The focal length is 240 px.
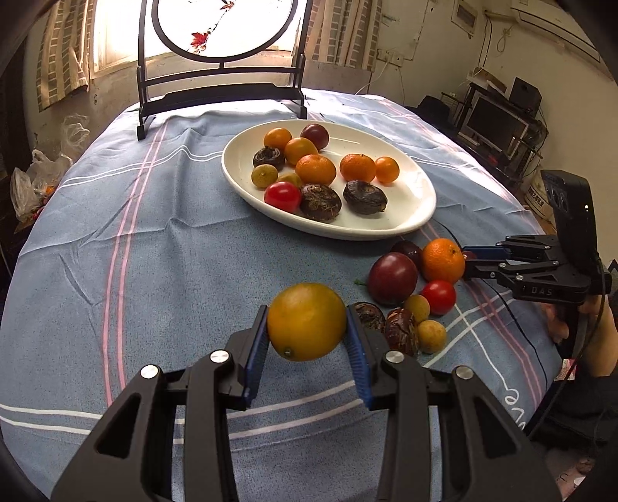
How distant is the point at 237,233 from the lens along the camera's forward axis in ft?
0.677

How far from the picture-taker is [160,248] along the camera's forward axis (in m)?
0.183

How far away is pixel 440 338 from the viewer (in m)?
0.145

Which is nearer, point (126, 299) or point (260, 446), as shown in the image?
point (260, 446)

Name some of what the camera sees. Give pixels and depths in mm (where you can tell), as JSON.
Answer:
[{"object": "blue striped cloth", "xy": [154, 247], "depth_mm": 184}, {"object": "round painted screen", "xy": [225, 29]}, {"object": "yellow-orange citrus fruit", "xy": [307, 321], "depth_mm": 98}, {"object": "white oval plate", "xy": [419, 206], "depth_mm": 249}, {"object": "monitor", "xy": [494, 123]}]

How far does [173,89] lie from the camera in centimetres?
80.5

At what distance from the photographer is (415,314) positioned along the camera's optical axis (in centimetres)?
16.2

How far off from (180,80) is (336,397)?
1285 millimetres

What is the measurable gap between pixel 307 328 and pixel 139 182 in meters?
0.281

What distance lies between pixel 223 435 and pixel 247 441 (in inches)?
3.41

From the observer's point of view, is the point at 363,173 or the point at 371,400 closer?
the point at 371,400

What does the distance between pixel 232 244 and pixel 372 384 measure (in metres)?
0.165

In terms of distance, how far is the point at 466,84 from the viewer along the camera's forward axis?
3.574 ft

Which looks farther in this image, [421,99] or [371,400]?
[421,99]

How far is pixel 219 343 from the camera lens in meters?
0.141

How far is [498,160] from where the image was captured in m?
0.853

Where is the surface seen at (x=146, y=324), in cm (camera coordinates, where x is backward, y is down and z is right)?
(-13.8, 5.1, -11.5)

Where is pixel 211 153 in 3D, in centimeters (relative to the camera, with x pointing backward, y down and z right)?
(-29.9, -14.2, -13.6)
